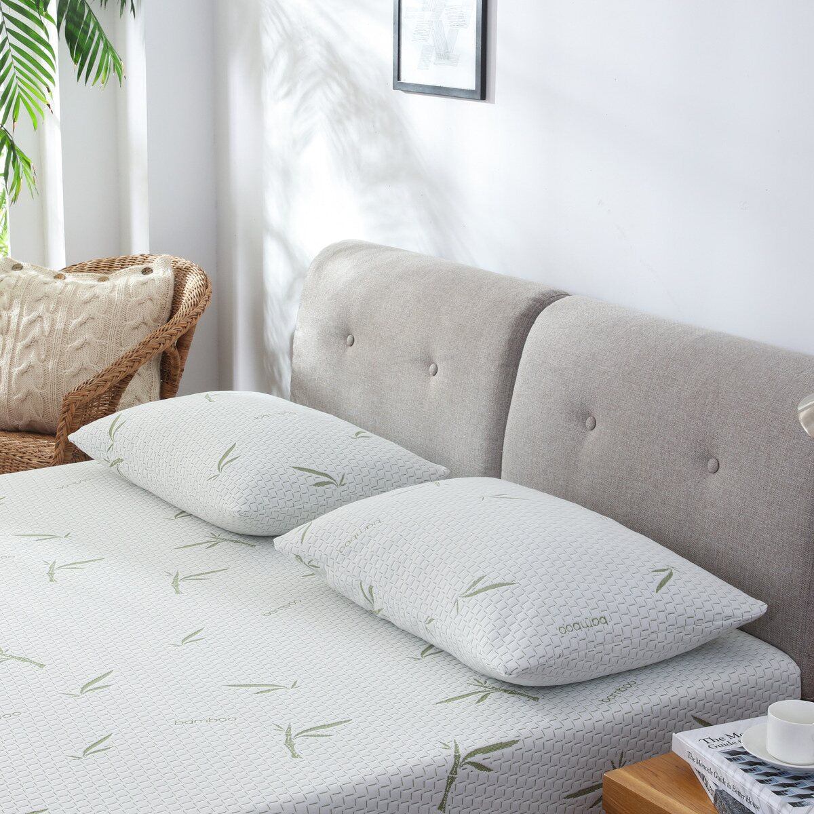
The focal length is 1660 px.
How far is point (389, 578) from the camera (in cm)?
239.7
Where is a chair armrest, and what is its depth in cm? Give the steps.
Position in the image: (118, 378)
Edges: (51, 461), (211, 290)
Apparent size = sqrt((211 - 51)^2 + (461 - 290)^2) = 234 px
Physical size ≈ 47.8 cm
Depth = focal length * physical size / apparent size = 1660 * 47.8 / 234 = 339.1 cm
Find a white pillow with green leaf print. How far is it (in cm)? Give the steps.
Position in the image: (519, 579)
Edges: (279, 538), (751, 620)
Apparent size = sqrt((751 - 279)^2 + (620 - 538)^2) = 479 px
Physical size ≈ 67.2 cm
Depth = focal length * physical size / apparent size = 1660 * 67.2 / 479 = 232.9 cm
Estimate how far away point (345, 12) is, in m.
3.417
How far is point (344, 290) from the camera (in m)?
3.230
